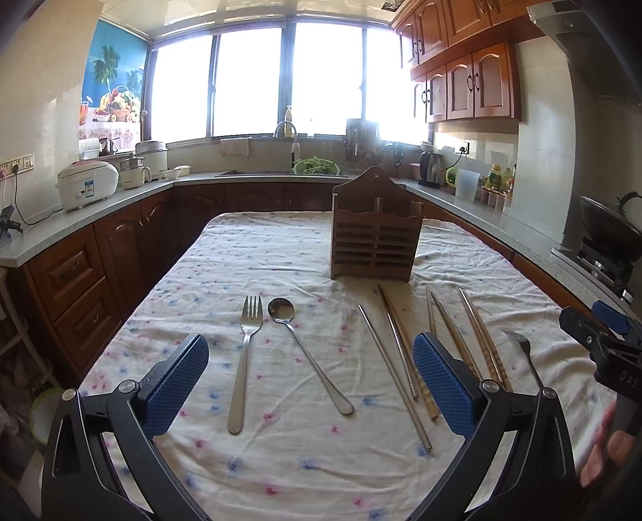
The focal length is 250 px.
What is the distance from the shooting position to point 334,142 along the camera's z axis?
173.8 cm

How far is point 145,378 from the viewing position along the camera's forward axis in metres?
0.068

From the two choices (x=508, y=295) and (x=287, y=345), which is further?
(x=508, y=295)

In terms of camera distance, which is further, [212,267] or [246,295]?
[212,267]

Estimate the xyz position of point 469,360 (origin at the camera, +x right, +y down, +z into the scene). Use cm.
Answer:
(19.4, 11.8, 23.6)

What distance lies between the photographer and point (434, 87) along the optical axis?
123.7 centimetres

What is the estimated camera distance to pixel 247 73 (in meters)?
1.631

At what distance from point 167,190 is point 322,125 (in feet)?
4.320

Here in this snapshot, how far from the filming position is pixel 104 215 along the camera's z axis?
2.445 feet

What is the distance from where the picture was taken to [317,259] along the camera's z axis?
47.6 cm

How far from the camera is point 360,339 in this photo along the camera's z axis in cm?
28.1

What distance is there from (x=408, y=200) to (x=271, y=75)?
6.565 ft

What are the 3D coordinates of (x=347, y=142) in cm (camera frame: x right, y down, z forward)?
(27.5, -85.6, 159.0)

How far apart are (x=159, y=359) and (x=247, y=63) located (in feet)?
7.624

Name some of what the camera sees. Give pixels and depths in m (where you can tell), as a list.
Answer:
- steel fork (243,361): 0.240 m
- floral tablecloth (281,461): 0.145 m
- wooden slatted utensil holder (375,237): 0.378 m
- rice cooker (86,184)
- spoon (309,353): 0.258 m

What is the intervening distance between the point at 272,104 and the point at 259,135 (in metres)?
0.314

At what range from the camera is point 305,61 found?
1596 mm

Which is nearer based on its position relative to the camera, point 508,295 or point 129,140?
point 508,295
